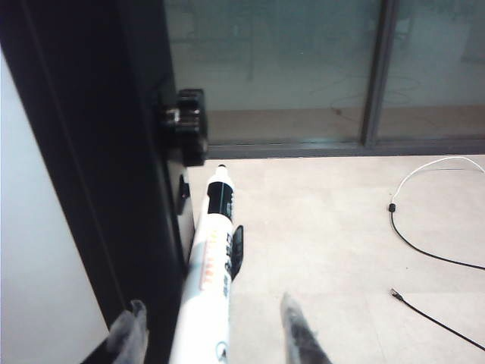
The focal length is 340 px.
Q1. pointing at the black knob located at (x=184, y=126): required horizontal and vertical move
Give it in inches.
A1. About 0.3 inches to the left and 1.8 inches up.

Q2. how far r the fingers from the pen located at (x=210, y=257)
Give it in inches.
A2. My estimate: 0.9 inches.

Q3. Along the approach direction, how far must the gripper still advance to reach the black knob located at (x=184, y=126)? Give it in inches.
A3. I'd say 0.9 inches.

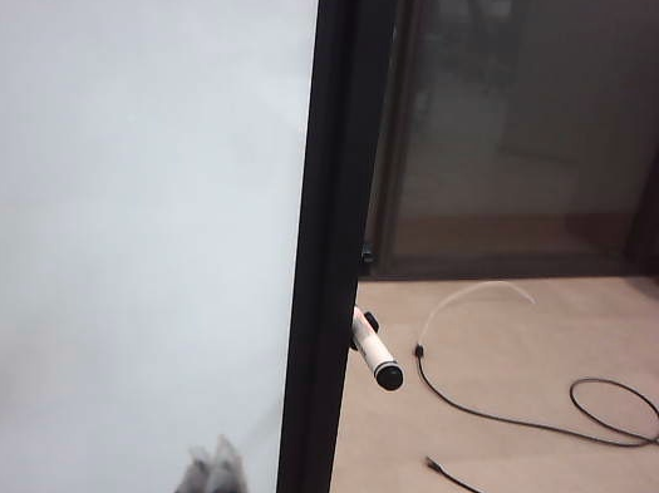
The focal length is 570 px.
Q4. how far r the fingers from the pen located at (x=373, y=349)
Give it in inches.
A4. My estimate: 9.9 inches.

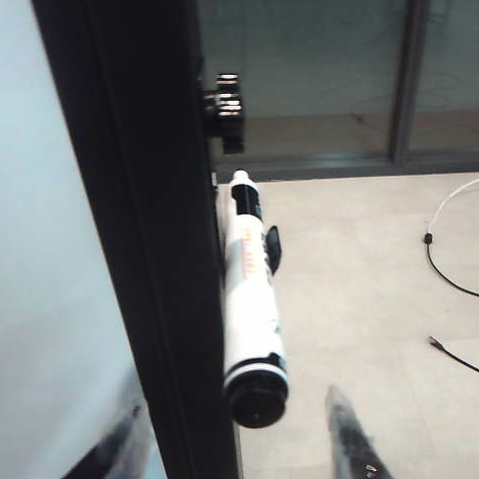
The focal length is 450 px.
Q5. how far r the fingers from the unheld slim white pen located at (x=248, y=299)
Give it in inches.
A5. My estimate: 1.5 inches.

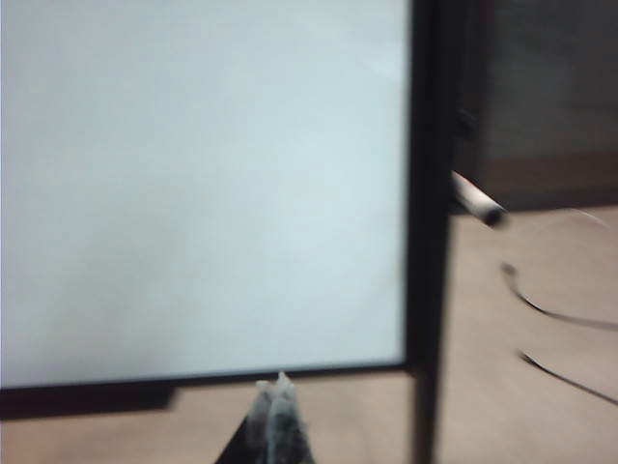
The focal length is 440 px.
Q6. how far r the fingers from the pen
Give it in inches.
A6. My estimate: 9.7 inches.

